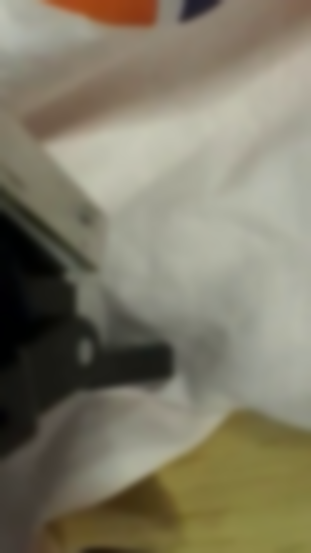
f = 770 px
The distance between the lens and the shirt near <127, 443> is 16.9 cm.
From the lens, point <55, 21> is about 15.0 cm away.
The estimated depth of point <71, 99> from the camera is 16.6 cm.
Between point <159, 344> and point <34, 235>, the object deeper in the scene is point <159, 344>.
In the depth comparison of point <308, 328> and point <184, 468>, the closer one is point <308, 328>.
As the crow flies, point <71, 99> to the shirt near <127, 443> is 7.4 cm.
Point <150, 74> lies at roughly 16.2 cm from the camera.
